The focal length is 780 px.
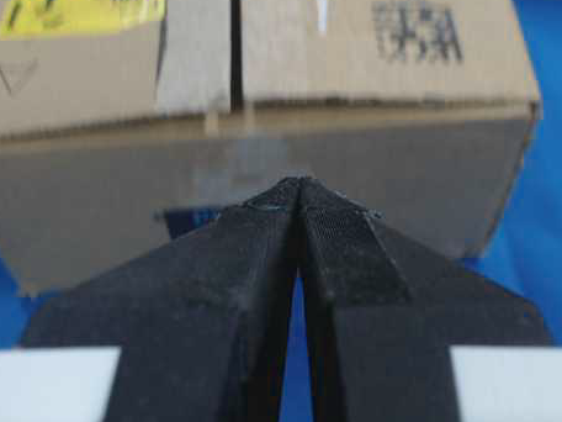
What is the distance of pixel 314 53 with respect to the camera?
0.27 m

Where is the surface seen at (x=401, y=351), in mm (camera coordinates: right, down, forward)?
(11, 12, 70)

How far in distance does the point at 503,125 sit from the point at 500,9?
0.162 ft

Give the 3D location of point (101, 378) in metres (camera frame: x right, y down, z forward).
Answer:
(-0.015, 0.014, 0.067)

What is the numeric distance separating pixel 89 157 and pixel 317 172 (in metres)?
0.08

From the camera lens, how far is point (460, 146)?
10.55 inches

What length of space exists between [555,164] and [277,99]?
0.552 ft

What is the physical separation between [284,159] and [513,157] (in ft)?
0.27

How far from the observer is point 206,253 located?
0.317 feet

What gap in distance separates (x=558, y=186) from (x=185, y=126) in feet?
0.61

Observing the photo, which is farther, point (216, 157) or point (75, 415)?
point (216, 157)

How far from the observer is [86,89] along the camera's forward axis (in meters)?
0.26

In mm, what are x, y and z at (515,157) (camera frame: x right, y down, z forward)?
(83, -19, 276)

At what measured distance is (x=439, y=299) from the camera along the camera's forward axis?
7.7 cm

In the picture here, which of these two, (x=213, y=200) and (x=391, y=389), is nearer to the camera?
(x=391, y=389)

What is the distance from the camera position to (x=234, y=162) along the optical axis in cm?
26.5

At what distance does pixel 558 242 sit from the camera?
0.34 m

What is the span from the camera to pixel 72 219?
0.28m

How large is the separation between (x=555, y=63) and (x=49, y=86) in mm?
260

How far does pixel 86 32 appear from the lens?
0.895 ft

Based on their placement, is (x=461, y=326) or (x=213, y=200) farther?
(x=213, y=200)
